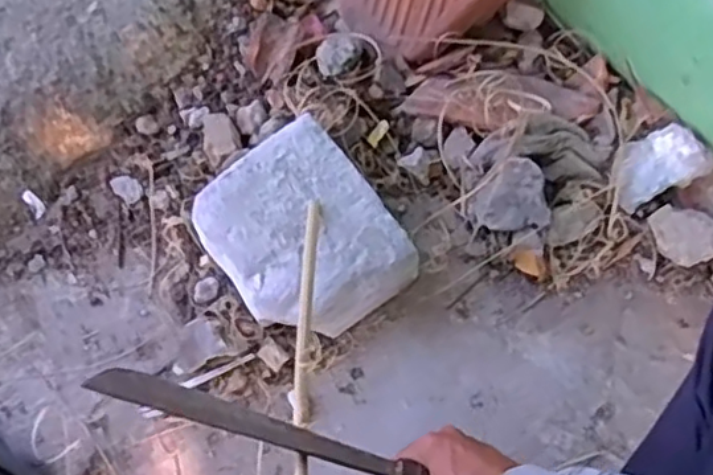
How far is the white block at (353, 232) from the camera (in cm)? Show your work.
Edges: (244, 155), (364, 319)
Actual size: about 24.5 cm
Apparent size = sqrt((364 - 244)^2 + (319 - 155)^2) = 203 px
Focal length: about 780 px
Distance from the camera = focal length * actual size / apparent size = 780 * 24.5 / 203 = 94.1 cm
